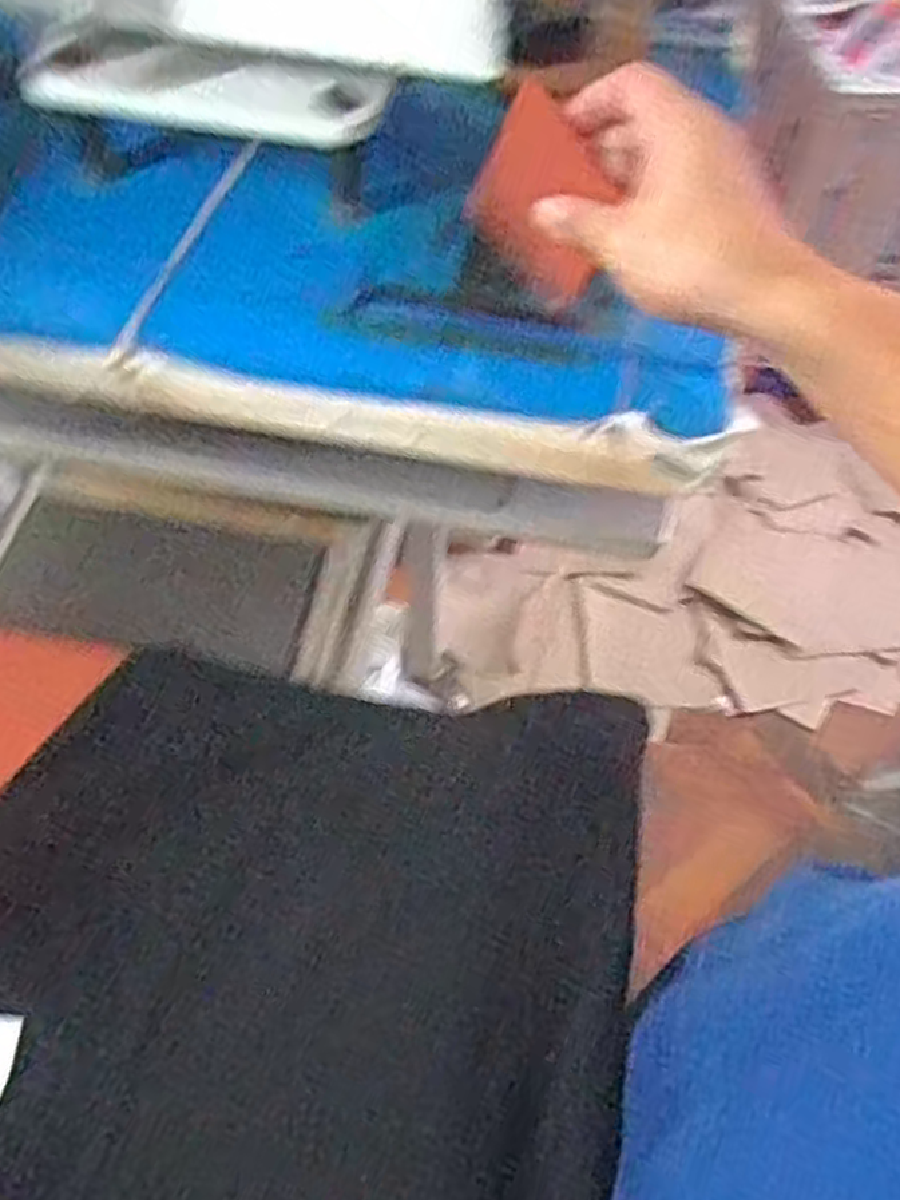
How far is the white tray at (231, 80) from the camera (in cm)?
49.2
